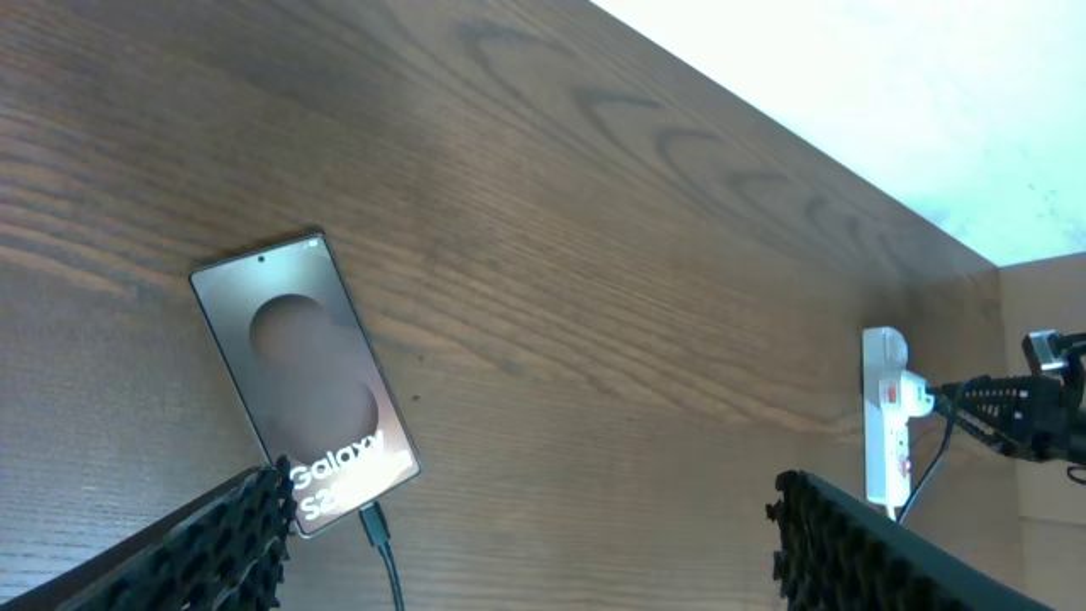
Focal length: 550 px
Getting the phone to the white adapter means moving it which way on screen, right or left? right
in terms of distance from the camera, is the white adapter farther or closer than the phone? farther
